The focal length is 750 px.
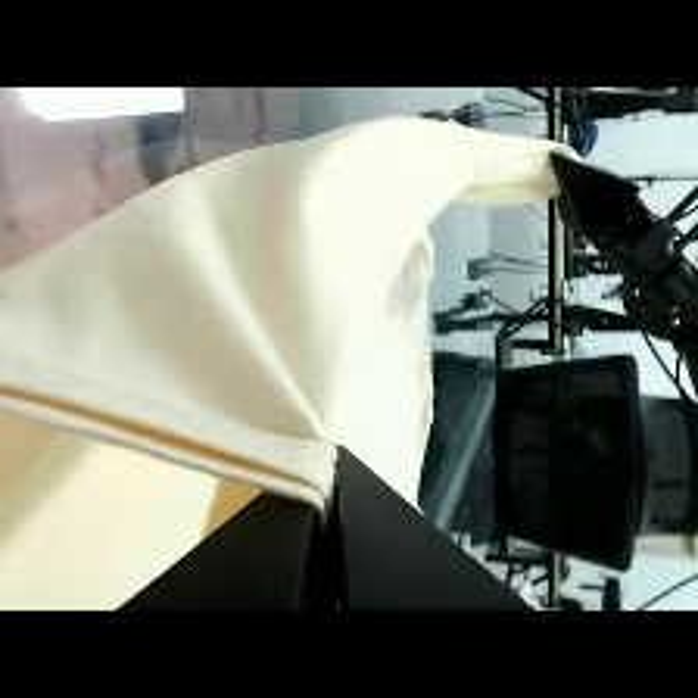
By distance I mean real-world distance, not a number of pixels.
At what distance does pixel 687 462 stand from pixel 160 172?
68.48 inches

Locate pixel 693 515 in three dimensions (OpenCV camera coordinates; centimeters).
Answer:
(87.9, 37.0, 178.8)

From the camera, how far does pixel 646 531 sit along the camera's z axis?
1.80m

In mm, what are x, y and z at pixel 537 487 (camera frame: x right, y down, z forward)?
(523, 313, 1847)

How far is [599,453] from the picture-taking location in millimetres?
1787

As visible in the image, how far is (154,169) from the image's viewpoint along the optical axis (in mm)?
358

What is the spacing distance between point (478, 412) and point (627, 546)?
0.83 meters

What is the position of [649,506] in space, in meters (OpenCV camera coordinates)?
(0.772, 0.347, 1.783)

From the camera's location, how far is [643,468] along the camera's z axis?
1749 mm

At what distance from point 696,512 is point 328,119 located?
1606 millimetres

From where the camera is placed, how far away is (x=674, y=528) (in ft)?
5.97

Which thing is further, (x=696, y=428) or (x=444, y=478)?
(x=696, y=428)

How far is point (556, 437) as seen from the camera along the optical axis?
1829mm

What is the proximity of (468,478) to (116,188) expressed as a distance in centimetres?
89.0

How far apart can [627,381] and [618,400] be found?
0.05 meters

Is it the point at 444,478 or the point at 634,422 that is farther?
the point at 634,422

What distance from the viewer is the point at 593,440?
1.79 metres

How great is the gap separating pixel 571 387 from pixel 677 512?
38.9 centimetres

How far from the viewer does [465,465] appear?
1084mm

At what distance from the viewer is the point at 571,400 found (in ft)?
5.97
